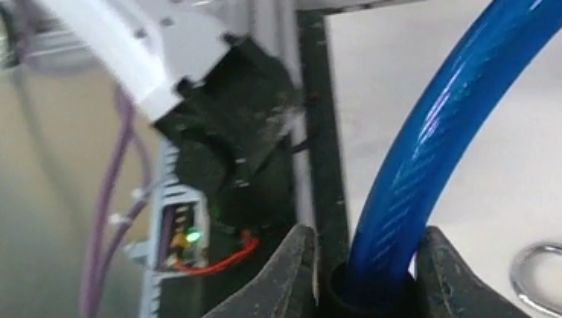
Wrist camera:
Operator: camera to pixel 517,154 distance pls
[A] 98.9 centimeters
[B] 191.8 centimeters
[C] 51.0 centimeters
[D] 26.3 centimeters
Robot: C
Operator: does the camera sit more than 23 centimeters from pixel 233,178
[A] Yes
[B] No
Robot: A
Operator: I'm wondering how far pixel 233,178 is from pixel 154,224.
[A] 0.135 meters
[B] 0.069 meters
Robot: A
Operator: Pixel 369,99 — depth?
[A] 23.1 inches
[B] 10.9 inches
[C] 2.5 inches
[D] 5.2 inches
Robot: A
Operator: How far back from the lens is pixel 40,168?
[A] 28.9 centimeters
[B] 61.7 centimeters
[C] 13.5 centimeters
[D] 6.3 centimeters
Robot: B
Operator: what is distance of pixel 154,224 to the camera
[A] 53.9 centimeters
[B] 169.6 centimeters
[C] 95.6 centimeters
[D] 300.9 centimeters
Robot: A
